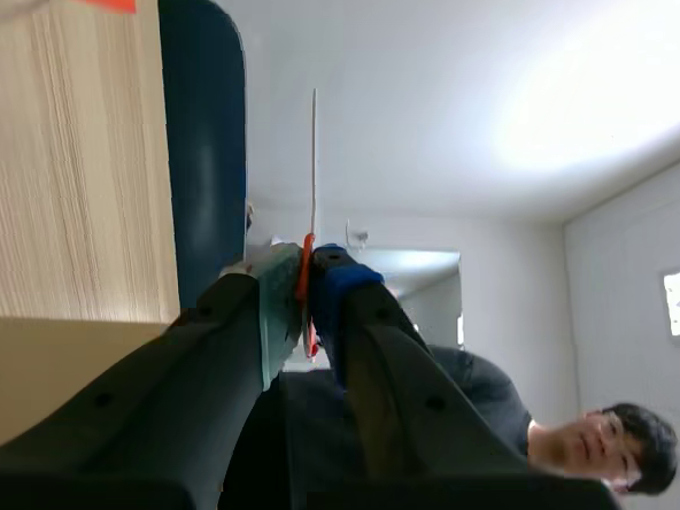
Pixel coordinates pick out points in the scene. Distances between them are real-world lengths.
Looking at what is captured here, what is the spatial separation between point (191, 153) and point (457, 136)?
1481 mm

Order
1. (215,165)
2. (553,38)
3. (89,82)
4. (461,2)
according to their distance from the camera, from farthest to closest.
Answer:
(553,38) → (461,2) → (215,165) → (89,82)

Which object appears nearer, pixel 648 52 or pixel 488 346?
pixel 648 52

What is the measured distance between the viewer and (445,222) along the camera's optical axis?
2766 mm

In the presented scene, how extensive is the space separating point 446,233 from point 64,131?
8.519 ft

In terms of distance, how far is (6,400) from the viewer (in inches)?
6.77

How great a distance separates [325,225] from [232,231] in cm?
212.4

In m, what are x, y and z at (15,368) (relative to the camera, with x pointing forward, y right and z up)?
(0.190, -0.136, -0.047)

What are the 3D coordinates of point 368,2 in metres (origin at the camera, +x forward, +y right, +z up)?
(1.154, 0.073, 0.657)

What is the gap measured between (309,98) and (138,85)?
49.60 inches

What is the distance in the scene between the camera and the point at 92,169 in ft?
1.107

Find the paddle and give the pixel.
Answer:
[315, 149]

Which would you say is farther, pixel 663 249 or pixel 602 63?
pixel 663 249

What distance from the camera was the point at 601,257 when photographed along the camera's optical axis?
2.415 meters

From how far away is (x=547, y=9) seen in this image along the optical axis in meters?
1.154

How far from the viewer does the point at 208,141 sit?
56.2 cm

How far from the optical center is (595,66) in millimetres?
1361

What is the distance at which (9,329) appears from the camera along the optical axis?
21.5 cm
